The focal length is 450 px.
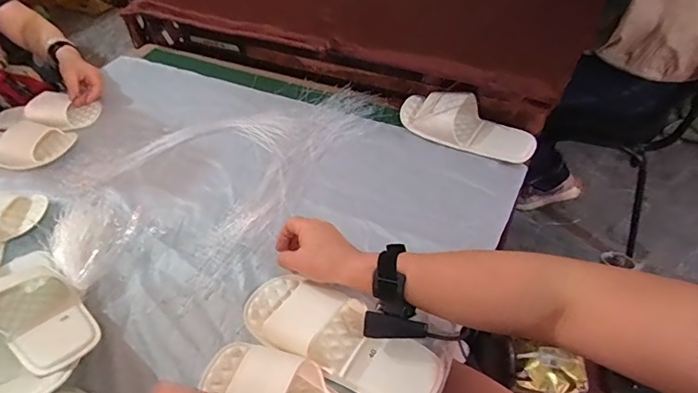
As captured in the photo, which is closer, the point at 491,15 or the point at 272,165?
the point at 272,165

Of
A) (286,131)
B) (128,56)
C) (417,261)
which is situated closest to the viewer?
(417,261)

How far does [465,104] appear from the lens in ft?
2.60

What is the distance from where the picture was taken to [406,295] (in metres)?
0.48

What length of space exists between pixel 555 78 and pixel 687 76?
526 mm

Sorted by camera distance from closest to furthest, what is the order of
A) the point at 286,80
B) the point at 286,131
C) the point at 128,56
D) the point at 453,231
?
the point at 453,231
the point at 286,131
the point at 286,80
the point at 128,56

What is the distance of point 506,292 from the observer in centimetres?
41.8

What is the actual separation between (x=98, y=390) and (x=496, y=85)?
0.70 m

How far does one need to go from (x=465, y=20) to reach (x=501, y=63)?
0.732 ft

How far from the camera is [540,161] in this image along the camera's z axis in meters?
1.35

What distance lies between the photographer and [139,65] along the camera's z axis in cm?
107.6

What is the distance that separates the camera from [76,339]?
0.51m

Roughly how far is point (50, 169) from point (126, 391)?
1.564ft

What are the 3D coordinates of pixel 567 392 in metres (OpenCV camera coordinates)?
(0.406, 0.364, 0.835)

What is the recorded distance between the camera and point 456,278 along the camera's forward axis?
1.463ft

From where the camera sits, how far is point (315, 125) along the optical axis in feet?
2.75

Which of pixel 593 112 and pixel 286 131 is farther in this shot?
pixel 593 112

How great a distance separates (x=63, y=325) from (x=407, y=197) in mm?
491

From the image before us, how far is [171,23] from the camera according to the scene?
1.09m

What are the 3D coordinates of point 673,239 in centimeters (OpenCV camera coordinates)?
(100.9, 13.4, 141.6)

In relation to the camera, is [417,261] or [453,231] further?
[453,231]

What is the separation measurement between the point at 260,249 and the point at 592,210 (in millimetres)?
1364

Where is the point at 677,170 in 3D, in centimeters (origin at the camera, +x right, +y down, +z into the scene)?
(115.5, -8.9, 160.8)
